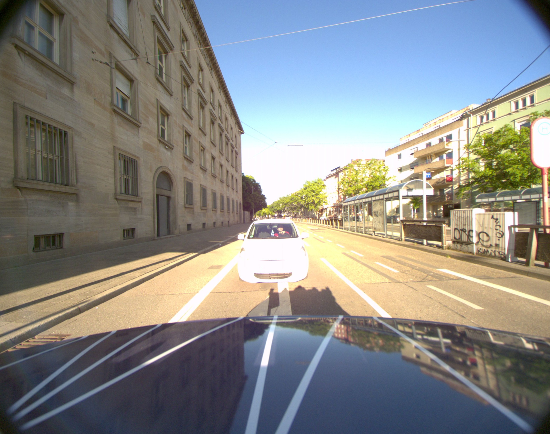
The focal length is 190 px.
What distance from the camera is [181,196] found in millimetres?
15142

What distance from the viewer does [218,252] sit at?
31.3 ft

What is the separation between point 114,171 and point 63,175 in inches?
86.2

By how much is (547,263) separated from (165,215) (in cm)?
1649

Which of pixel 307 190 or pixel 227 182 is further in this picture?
pixel 307 190

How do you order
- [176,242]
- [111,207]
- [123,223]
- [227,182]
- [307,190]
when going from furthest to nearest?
1. [307,190]
2. [227,182]
3. [176,242]
4. [123,223]
5. [111,207]

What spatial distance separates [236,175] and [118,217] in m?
27.9

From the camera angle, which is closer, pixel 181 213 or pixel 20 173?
pixel 20 173

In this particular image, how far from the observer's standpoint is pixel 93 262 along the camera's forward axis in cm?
673

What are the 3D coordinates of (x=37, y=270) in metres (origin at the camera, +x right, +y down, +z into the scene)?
(-7.12, 1.52, 5.76)

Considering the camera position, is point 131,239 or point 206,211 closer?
point 131,239

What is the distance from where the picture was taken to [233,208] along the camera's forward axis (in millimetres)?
32310

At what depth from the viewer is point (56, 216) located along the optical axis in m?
6.52

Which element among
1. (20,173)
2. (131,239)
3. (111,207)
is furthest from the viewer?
(131,239)

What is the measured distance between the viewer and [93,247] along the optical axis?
780 centimetres

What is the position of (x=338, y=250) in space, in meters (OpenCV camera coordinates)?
(2.90, 1.45, 8.96)

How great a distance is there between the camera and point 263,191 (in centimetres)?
6193

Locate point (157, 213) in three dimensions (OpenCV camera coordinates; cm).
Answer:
(-769, -34, 1249)

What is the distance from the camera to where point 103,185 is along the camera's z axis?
8.34m

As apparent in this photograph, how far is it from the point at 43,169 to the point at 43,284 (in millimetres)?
4251

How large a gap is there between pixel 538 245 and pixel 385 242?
553 cm

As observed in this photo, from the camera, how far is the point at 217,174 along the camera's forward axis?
24.2 m

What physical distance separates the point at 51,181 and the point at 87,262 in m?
2.88
